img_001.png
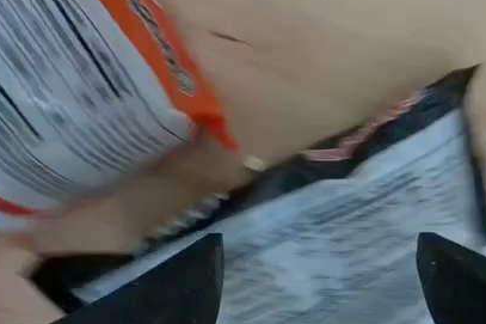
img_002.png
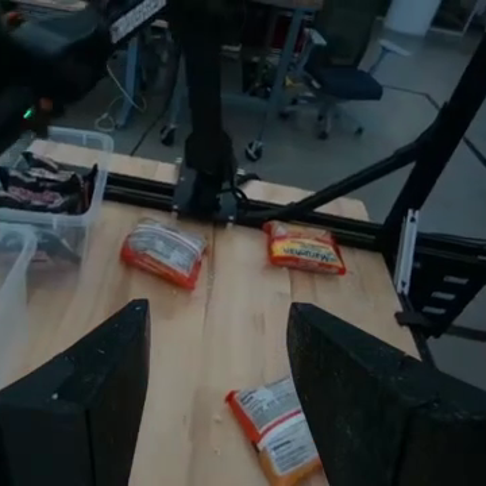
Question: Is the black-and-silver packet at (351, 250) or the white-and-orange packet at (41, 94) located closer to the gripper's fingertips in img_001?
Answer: black-and-silver packet

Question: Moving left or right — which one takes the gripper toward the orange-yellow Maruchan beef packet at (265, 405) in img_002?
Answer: right

